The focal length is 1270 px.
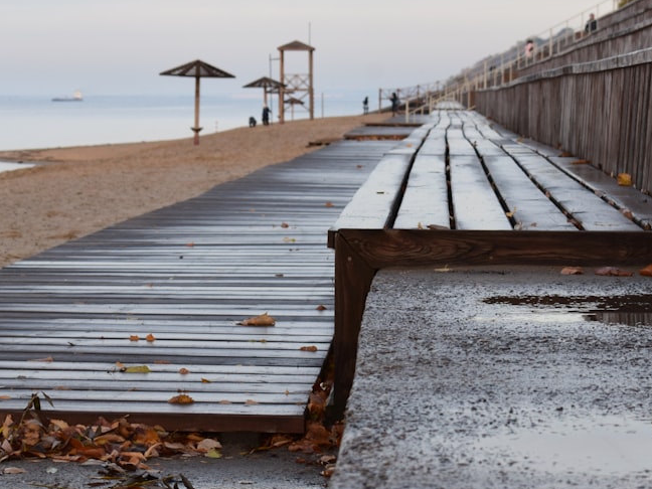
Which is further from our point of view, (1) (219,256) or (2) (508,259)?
(1) (219,256)

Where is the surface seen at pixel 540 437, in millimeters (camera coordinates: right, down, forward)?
(431, 386, 2526)

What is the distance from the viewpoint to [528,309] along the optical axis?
12.7ft

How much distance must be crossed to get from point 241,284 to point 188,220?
3.67m

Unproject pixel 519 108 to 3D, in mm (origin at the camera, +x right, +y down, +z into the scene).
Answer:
(2881, -2028, 18778)

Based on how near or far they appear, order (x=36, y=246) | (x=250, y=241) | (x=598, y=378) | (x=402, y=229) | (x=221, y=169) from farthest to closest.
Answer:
(x=221, y=169), (x=36, y=246), (x=250, y=241), (x=402, y=229), (x=598, y=378)

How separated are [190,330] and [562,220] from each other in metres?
2.14

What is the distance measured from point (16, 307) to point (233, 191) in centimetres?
705

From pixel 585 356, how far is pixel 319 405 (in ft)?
6.44

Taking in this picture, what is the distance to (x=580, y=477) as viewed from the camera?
7.42 ft

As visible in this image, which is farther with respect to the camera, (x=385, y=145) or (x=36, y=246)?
(x=385, y=145)

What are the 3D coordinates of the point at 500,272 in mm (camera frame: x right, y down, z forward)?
(638, 101, 4611)

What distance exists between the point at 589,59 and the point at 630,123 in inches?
375

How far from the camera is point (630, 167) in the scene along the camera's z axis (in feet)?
22.5

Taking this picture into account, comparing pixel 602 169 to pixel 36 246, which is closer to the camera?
pixel 602 169

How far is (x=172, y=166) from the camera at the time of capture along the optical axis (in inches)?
1083

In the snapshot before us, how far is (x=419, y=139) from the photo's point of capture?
1495 cm

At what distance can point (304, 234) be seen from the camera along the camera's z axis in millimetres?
9948

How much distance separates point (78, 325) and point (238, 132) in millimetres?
45446

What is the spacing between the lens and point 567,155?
1052 cm

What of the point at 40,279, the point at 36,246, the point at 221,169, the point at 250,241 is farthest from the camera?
the point at 221,169

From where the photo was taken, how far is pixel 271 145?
3703 centimetres

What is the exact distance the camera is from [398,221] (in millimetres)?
4869
